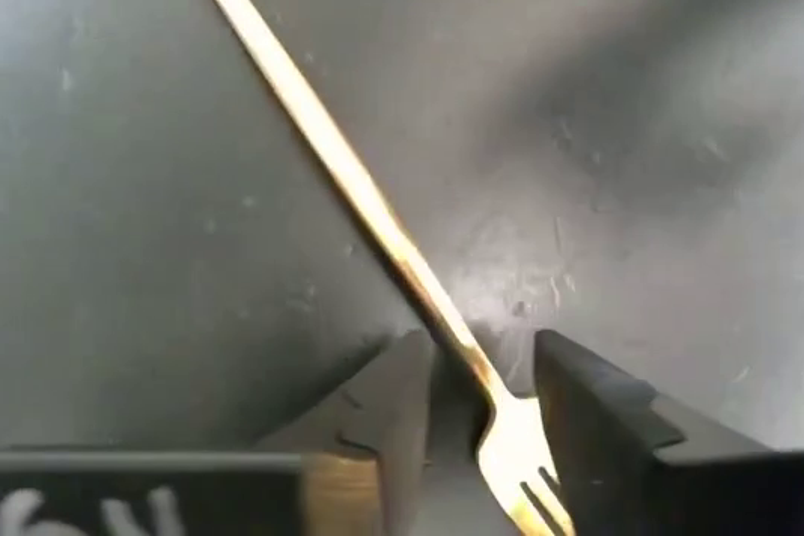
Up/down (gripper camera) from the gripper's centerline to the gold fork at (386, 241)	up
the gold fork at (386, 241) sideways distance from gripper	0.9 in to the left
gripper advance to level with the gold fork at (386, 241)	0.7 in
